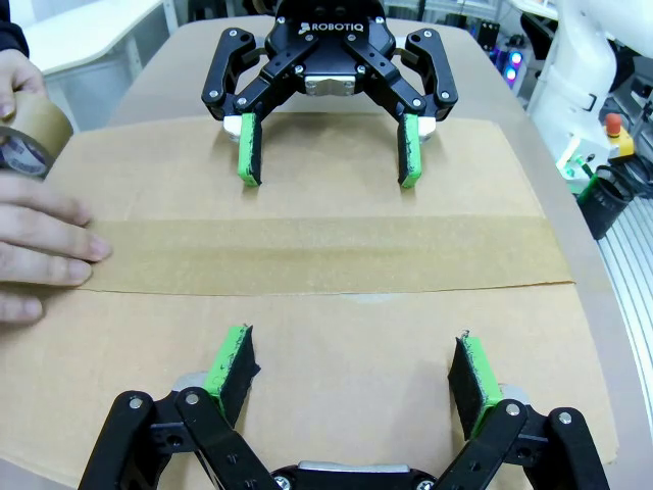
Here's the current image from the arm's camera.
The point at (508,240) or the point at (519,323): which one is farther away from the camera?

point at (508,240)

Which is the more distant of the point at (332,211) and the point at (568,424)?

point at (332,211)

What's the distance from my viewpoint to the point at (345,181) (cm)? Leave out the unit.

21.8

